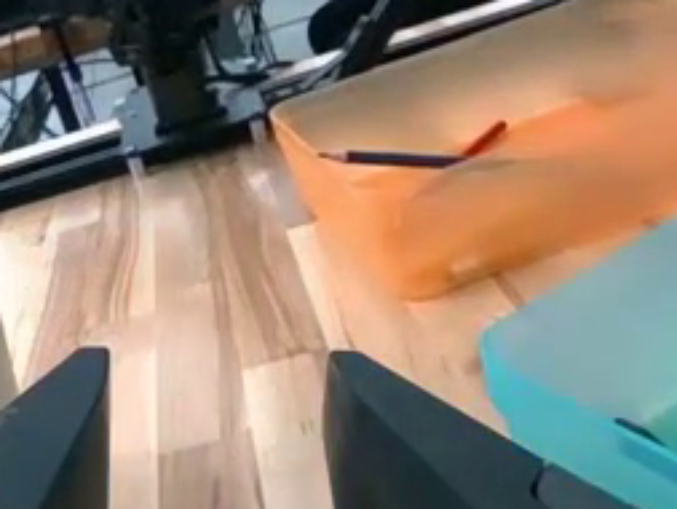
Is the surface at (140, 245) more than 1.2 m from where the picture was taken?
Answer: No
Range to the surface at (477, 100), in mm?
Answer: Around 630 mm.
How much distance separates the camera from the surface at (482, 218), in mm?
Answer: Looks like 448 mm.
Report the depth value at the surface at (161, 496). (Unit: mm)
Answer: I'd estimate 360 mm.
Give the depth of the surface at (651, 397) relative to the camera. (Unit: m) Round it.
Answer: It's about 0.36 m away.
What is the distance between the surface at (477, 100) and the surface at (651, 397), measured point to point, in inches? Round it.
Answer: roughly 13 in
